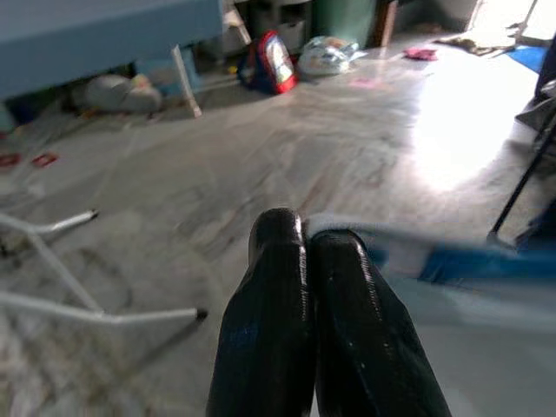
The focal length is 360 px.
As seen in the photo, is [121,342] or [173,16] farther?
[121,342]

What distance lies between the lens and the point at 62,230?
1091 mm

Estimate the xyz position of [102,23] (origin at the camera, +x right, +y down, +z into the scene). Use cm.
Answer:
(-17.1, -17.8, 33.6)

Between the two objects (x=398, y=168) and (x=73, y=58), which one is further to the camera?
(x=398, y=168)

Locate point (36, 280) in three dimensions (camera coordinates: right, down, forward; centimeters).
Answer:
(-65.7, 19.1, 94.5)

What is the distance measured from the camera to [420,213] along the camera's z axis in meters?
1.194

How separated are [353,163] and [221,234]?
60.9cm

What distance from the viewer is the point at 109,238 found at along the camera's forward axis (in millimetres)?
1073

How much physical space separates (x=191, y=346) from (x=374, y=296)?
2.858ft

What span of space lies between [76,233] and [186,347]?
535 millimetres

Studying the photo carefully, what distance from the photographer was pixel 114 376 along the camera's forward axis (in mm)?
804

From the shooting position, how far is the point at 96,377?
2.630ft

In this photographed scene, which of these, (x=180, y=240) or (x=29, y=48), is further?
(x=180, y=240)

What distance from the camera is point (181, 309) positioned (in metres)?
0.905

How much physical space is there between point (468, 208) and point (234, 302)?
132.5cm

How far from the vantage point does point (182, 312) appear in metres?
0.860

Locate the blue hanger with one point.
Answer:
(473, 266)

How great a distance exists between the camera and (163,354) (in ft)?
2.734
